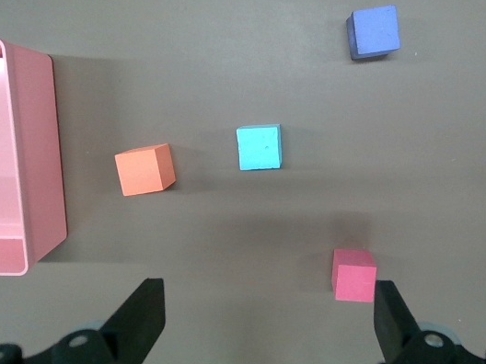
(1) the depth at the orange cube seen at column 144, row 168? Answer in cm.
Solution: 51.2 centimeters
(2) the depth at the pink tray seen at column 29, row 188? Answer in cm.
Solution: 49.4 centimeters
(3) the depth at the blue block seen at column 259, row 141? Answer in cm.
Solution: 50.5 centimeters
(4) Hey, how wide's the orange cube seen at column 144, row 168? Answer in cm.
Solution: 7.9 centimeters
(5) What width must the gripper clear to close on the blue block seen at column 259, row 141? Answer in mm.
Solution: 60 millimeters
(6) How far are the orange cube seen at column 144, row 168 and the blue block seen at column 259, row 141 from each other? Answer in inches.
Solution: 6.7 inches
